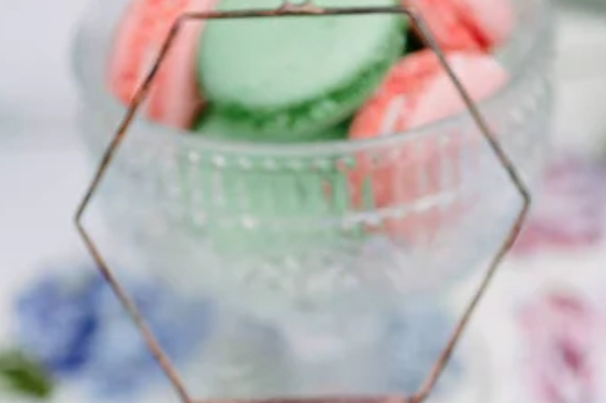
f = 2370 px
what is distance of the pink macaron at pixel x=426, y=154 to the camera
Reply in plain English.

Judging by eye, the pink macaron at pixel x=426, y=154 is 0.526 m from the camera.

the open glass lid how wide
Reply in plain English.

To fit around the open glass lid, the fingers should spread 0.101 m.

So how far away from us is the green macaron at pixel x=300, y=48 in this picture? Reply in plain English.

The estimated depth of the green macaron at pixel x=300, y=48 from the camera is 0.528 m.

